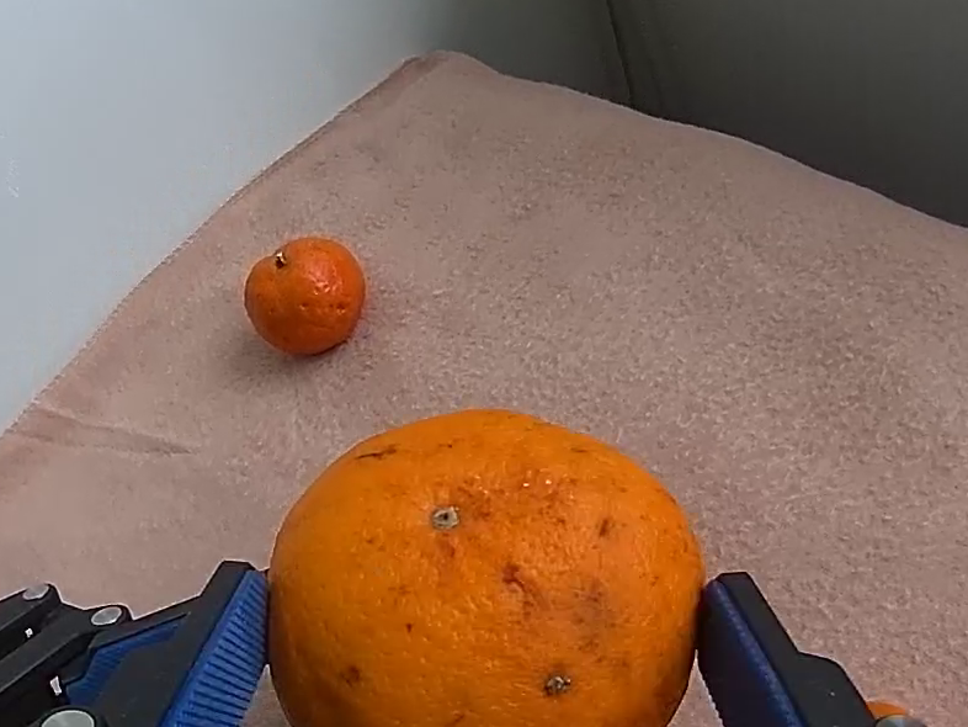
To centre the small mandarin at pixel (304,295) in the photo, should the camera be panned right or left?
left

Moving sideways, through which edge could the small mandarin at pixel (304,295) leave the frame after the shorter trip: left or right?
left

